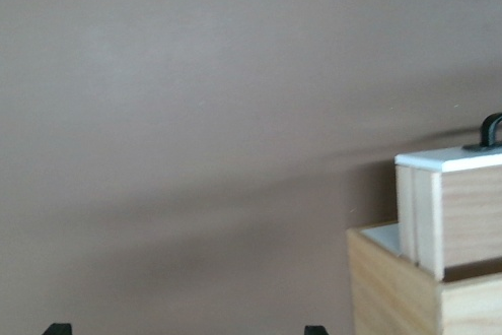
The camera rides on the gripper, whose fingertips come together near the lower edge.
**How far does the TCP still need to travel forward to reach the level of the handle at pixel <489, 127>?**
Approximately 26.9 centimeters

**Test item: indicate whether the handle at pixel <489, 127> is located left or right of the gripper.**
Right

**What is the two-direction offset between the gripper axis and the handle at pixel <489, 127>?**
Right: 30.9 centimeters; up: 10.2 centimeters

